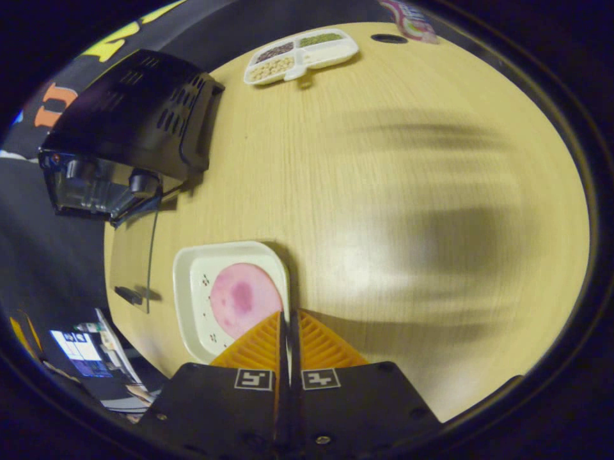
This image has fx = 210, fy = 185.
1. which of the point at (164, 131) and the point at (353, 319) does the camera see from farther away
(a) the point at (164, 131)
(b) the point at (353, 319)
(a)
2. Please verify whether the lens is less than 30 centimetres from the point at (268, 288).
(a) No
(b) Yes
(b)
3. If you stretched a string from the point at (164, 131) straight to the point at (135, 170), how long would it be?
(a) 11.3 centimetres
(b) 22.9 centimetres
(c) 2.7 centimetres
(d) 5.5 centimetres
(d)
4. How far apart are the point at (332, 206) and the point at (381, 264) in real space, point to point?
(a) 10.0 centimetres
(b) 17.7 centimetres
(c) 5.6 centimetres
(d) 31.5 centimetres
(c)
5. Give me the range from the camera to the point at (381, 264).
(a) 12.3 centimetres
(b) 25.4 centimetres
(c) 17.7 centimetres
(a)
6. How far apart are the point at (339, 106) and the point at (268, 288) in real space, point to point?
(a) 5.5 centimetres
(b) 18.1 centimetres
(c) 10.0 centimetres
(b)
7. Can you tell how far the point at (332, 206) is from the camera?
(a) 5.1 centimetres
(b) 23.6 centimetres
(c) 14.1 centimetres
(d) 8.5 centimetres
(c)
